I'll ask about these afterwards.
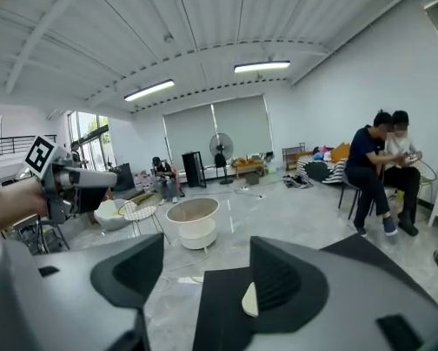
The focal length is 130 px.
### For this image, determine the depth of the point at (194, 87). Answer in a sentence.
In this image, the depth of the point at (194, 87) is roughly 339 cm.

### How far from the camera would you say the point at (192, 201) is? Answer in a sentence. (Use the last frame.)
The point at (192, 201) sits 177 cm from the camera.

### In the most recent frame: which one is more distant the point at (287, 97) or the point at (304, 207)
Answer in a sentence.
For the point at (287, 97) versus the point at (304, 207), the deeper object is the point at (287, 97).

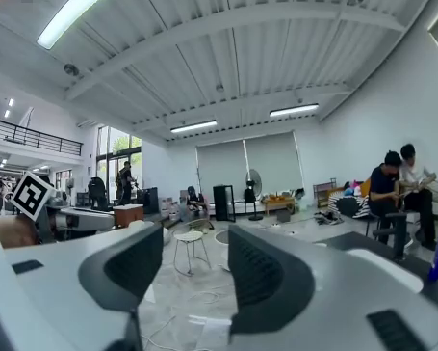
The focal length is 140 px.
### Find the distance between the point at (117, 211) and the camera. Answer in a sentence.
From the viewpoint of this photo, the point at (117, 211) is 269 cm away.

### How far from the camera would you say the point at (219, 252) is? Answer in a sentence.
In camera coordinates, the point at (219, 252) has a depth of 245 cm.

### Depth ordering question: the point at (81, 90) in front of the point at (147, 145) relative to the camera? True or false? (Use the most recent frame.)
True.

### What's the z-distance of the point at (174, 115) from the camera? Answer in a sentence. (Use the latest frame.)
The point at (174, 115) has a depth from the camera of 321 cm.

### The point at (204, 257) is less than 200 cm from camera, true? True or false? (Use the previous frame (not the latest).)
True.

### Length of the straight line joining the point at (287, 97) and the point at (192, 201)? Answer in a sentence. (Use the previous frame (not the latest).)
A straight line from the point at (287, 97) to the point at (192, 201) would be 456 cm long.

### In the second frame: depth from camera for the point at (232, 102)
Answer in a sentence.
The point at (232, 102) is at a depth of 300 cm.

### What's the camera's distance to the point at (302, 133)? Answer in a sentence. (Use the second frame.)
The depth of the point at (302, 133) is 471 cm.

